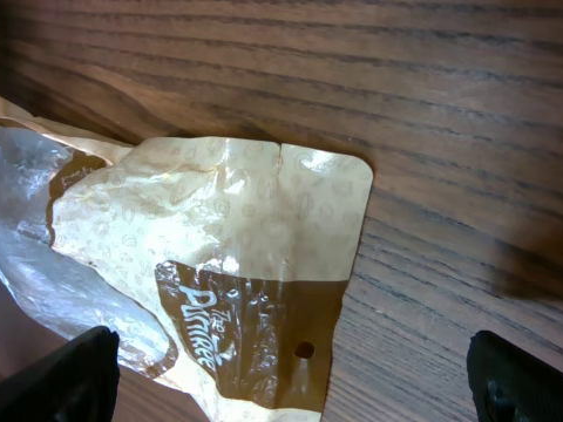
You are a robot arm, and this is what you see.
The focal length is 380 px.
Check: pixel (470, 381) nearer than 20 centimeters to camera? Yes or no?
yes

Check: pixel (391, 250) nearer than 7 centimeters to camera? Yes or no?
no

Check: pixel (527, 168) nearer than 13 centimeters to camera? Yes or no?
yes

